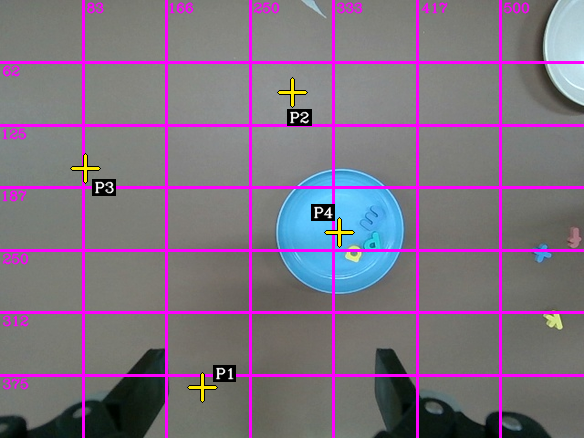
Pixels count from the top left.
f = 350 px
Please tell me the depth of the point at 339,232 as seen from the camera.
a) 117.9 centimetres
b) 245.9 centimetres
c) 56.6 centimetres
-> c) 56.6 centimetres
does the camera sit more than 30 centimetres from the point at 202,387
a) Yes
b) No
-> a) Yes
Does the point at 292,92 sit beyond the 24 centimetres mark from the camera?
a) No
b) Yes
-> b) Yes
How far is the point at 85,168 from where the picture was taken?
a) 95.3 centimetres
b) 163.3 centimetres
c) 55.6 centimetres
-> c) 55.6 centimetres
